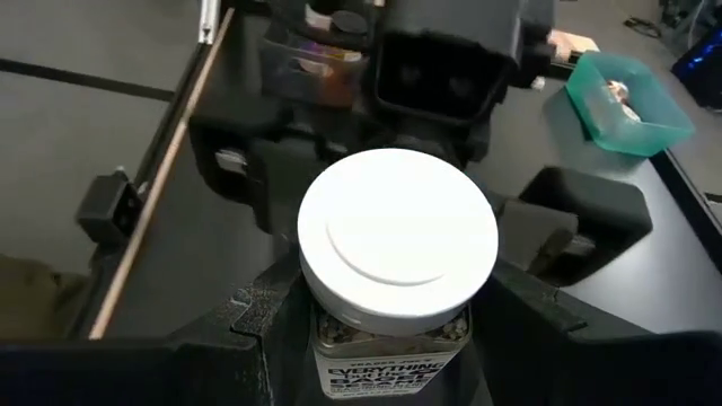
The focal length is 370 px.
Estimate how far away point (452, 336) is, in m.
0.091
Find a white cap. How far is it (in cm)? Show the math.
Position in the image: (399, 238)
Opposite edges: (299, 242), (496, 242)
Size in the image = 496 - 299 = 197 px
Real size ≈ 4.3 cm
Depth = focal length · real size / size in the image = 370 · 4.3 / 197 = 8.1 cm
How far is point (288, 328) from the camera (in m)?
0.065
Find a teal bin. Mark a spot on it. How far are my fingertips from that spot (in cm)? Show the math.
Where the fingertips would meet: at (395, 262), depth ≈ 10.9 cm
Teal bin: at (625, 135), depth ≈ 55.6 cm
Forward = object depth - fingertip depth = 55.6 - 10.9 = 44.7 cm
Right of the fingertips ≈ 39.6 cm
Down from the fingertips ≈ -11.5 cm
Total distance = √(forward² + right² + down²) = √(44.7² + 39.6² + (-11.5)²) = 60.8 cm
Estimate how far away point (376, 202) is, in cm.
8.4
